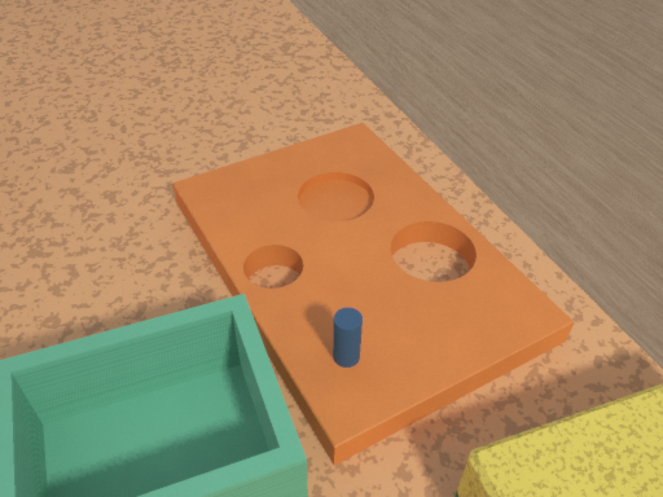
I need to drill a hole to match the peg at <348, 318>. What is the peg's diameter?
about 1.0 cm

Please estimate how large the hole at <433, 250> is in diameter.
about 3.6 cm

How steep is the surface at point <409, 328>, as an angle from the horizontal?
about 0 deg

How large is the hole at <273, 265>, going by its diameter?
about 2.5 cm

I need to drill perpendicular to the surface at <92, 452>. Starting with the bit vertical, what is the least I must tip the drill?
about 0 deg

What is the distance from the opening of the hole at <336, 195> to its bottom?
about 0.5 cm

